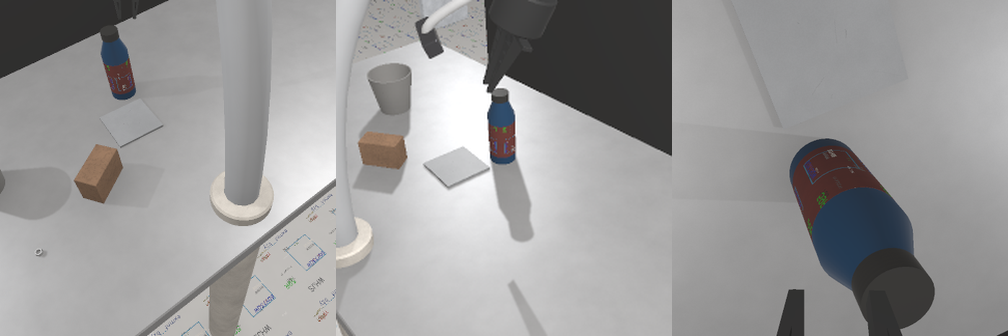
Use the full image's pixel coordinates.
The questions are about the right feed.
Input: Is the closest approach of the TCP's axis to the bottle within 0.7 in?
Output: nope
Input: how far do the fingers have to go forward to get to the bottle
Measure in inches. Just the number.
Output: 2
